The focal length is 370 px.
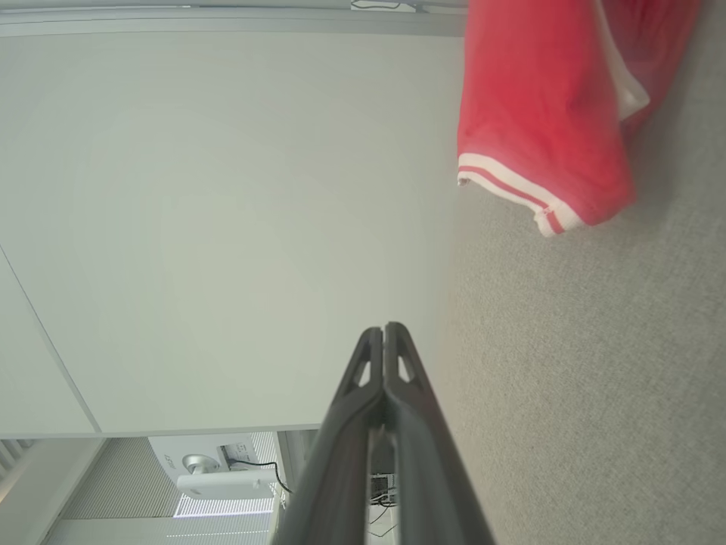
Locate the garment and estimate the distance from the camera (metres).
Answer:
[541, 113], 0.162 metres

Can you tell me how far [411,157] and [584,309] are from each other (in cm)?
60.8

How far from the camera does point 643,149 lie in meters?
0.16

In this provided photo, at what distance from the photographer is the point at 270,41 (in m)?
0.67

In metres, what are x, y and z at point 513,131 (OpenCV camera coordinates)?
(0.073, -0.068, 0.182)

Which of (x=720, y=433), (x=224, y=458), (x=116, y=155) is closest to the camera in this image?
(x=720, y=433)

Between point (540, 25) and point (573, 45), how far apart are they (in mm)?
17

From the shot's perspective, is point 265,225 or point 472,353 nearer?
point 472,353

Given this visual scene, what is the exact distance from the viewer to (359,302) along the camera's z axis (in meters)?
0.88

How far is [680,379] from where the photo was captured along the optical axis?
0.14m

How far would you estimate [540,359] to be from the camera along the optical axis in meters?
0.23

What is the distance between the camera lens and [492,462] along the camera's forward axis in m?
0.30

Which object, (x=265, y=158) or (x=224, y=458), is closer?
(x=265, y=158)

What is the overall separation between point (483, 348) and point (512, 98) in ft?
0.71

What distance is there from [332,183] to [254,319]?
35.4 centimetres

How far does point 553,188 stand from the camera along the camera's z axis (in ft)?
0.53

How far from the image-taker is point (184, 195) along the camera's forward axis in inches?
28.83

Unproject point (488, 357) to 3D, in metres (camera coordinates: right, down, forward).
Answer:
(0.108, 0.073, 0.311)
